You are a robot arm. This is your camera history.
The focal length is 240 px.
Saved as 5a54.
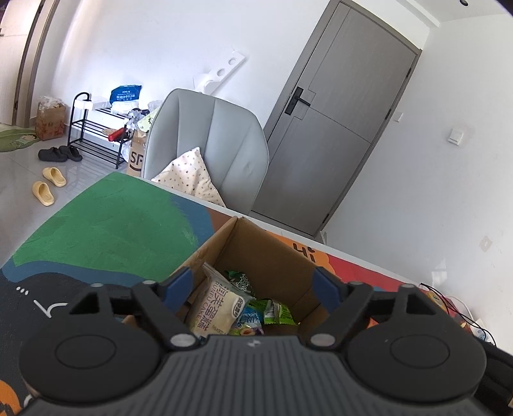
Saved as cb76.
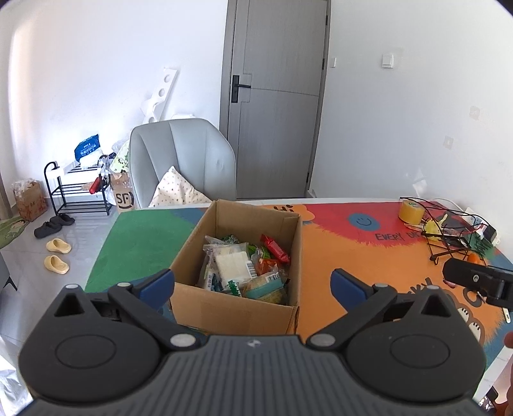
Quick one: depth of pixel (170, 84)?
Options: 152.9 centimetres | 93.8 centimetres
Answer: 152.9 centimetres
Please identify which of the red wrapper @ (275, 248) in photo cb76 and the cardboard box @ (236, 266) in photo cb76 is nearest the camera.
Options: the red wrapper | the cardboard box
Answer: the cardboard box
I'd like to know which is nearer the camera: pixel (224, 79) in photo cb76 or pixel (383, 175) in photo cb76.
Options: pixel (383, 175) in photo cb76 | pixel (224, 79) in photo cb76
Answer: pixel (383, 175) in photo cb76
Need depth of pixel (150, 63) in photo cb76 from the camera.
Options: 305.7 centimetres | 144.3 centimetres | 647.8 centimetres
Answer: 144.3 centimetres
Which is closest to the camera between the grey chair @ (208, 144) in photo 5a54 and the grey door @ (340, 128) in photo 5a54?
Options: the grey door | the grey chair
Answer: the grey chair
